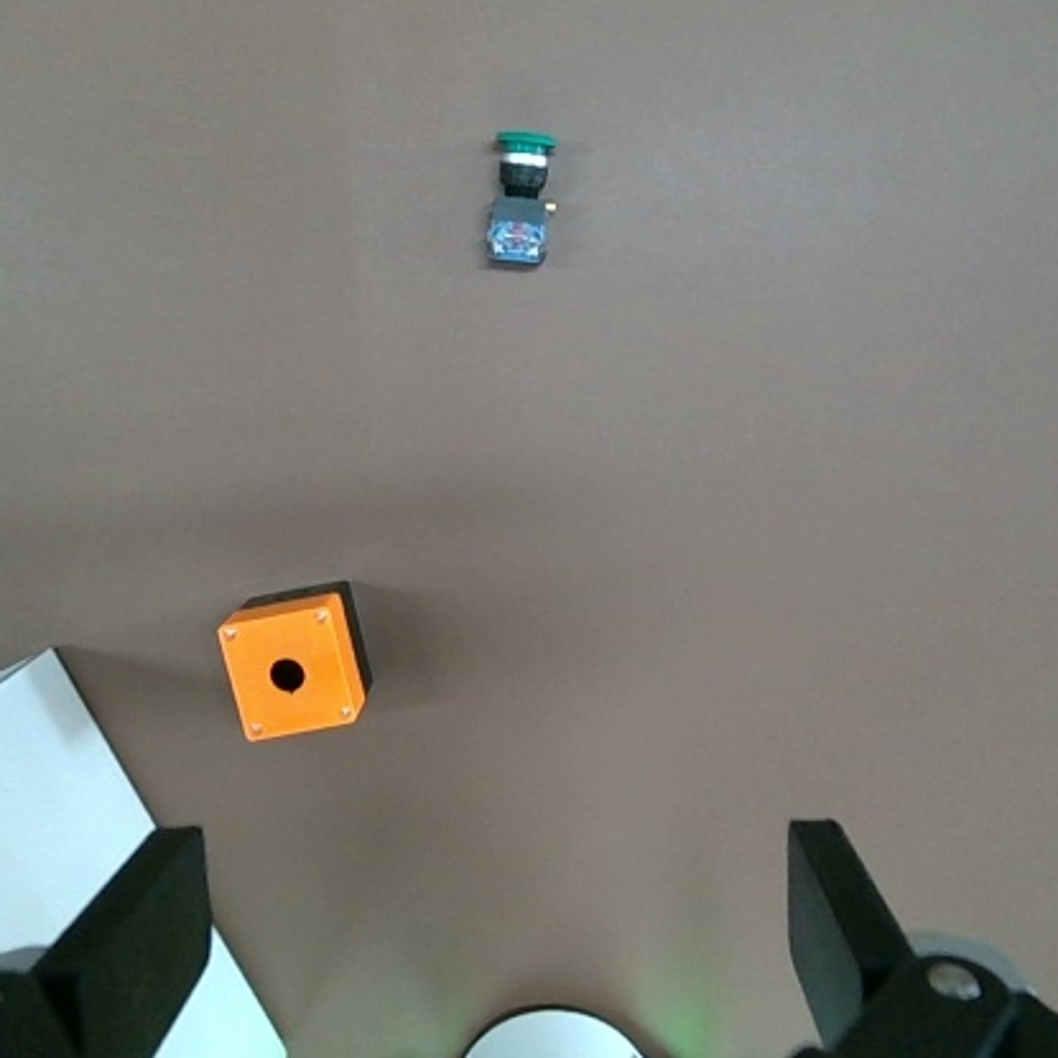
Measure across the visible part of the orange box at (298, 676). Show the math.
Actual size ≈ 9.0 cm
Edges: (281, 592), (309, 730)
Size in pixels = sqrt((309 - 281)^2 + (730 - 592)^2) = 141 px
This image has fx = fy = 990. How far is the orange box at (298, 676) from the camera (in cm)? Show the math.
Distance = focal length * actual size / size in pixels = 990 * 9.0 / 141 = 63.2 cm
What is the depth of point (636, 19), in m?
0.609
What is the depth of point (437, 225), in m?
0.631
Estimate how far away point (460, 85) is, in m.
0.616
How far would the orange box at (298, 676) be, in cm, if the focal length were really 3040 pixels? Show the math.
Distance = focal length * actual size / size in pixels = 3040 * 9.0 / 141 = 194.0 cm
